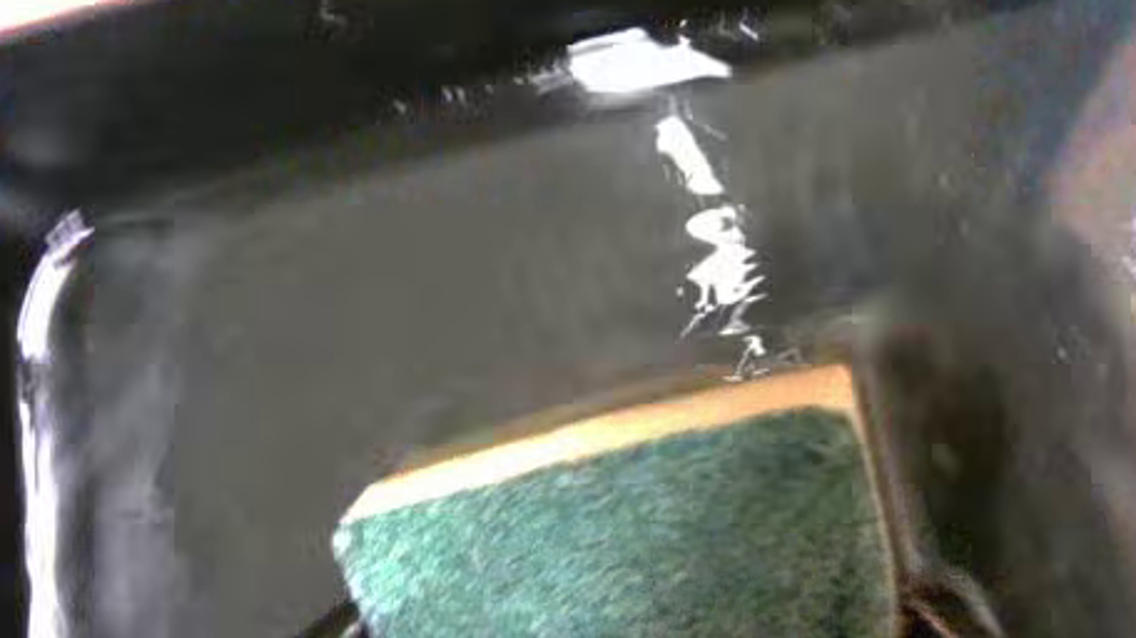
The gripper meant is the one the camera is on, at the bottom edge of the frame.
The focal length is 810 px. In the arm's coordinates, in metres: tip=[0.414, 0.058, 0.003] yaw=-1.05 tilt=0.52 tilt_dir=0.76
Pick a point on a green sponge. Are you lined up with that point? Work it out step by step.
Green sponge: at (631, 559)
Where the gripper would land: (643, 627)
Gap right in the image ≈ 0.001 m
Gap up in the image ≈ 0.011 m
Image right, in the arm's axes = (cos(yaw), sin(yaw)) = (cos(-1.05), sin(-1.05)) = (0.498, -0.867)
Image up, in the arm's axes = (-sin(yaw), cos(yaw)) = (0.867, 0.498)
Move = gap right × image right + gap up × image up = 0.001 × (0.498, -0.867) + 0.011 × (0.867, 0.498) = (0.010, 0.005) m
Target = tip + move = (0.414, 0.058) + (0.010, 0.005) = (0.424, 0.063) m
Length of the move = √(0.010² + 0.005²) = 0.011 m
Lined up (within 0.02 m)? 0.011 < 0.02, so yes
